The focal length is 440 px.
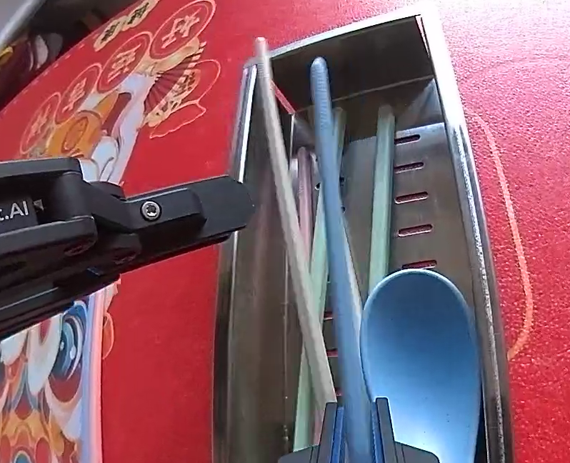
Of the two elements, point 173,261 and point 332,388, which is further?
point 173,261

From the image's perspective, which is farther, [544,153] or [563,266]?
[544,153]

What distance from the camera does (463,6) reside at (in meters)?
0.226

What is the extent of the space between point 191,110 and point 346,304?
0.690ft

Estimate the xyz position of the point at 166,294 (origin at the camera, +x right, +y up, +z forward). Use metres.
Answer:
(-0.065, -0.032, 0.232)

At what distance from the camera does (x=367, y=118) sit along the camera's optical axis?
215mm

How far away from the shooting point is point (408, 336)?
0.127m

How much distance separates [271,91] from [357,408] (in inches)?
5.61

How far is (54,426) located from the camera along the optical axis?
0.788ft

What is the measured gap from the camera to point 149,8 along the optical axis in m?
0.445

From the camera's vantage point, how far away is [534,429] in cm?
12.2

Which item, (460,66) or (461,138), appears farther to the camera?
(460,66)

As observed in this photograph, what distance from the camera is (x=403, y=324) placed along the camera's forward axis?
12.9 cm

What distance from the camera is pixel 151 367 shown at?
216 mm

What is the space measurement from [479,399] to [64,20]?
3.605ft

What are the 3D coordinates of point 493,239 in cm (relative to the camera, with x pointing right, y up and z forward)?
(8.1, -0.1, 16.0)

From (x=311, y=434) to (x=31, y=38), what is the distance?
1.010 m
